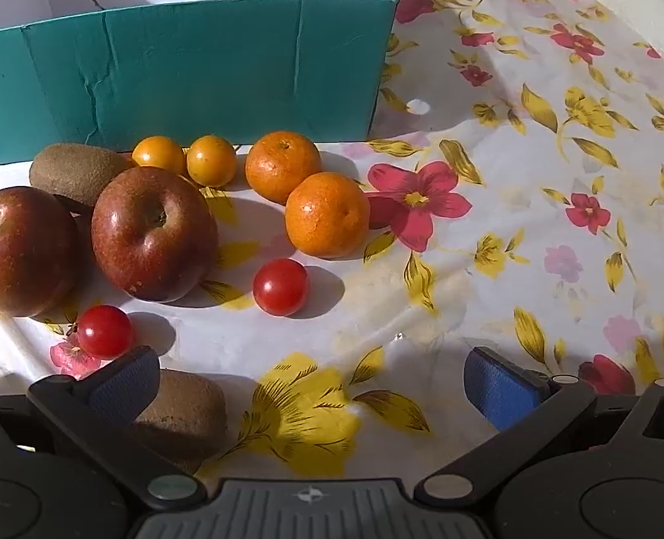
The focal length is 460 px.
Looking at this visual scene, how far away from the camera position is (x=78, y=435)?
0.206ft

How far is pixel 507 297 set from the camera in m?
0.268

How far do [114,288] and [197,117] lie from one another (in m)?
0.116

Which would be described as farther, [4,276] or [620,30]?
[620,30]

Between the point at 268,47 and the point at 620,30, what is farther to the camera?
the point at 620,30

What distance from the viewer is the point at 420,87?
1.163ft

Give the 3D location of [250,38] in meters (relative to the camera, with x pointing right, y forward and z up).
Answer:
(-0.043, 0.226, 0.124)

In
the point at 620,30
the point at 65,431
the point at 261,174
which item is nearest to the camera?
the point at 65,431

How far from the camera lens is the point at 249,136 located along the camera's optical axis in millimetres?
292

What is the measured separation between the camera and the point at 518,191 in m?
0.313

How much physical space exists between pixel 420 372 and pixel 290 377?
0.067 metres

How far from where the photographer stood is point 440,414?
8.95 inches

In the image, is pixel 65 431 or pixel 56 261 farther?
pixel 56 261

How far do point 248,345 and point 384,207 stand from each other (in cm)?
12.0

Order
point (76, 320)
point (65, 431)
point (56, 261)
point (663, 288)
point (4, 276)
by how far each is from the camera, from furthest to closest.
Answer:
point (663, 288) → point (76, 320) → point (56, 261) → point (4, 276) → point (65, 431)

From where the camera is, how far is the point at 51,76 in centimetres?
21.6

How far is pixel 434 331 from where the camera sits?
250 millimetres

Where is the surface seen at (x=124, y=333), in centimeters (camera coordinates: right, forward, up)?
(-10.0, 21.1, -3.3)

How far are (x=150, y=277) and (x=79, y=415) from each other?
148 millimetres

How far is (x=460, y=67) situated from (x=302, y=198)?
0.775 feet

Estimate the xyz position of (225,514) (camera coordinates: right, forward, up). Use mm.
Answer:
(-12, 50, -30)

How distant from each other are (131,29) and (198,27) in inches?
1.43

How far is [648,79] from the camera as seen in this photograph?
43.9 cm
